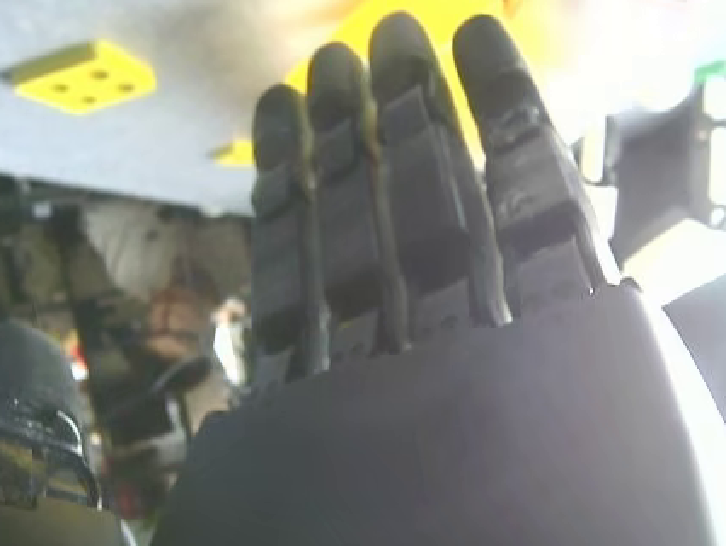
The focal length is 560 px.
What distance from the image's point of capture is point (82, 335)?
1037 millimetres

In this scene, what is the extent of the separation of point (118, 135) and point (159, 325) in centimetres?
84.3

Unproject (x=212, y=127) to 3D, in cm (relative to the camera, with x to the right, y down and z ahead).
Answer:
(-8.5, -8.2, 31.2)

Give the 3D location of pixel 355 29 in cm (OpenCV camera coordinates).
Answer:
(-0.3, -8.4, 19.3)

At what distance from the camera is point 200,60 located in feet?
0.755

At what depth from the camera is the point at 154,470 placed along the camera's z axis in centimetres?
108.4

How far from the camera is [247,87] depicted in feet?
0.886

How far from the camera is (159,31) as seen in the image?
20.1 cm

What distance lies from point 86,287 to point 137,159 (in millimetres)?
801

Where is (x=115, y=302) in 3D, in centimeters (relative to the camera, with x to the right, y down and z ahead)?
(-46.9, 5.7, 104.7)

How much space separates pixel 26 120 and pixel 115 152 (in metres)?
0.070

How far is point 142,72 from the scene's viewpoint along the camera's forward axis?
223mm

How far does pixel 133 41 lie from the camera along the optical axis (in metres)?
0.203

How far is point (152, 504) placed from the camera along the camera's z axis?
1.087 m

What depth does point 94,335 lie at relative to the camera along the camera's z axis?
1.043 metres
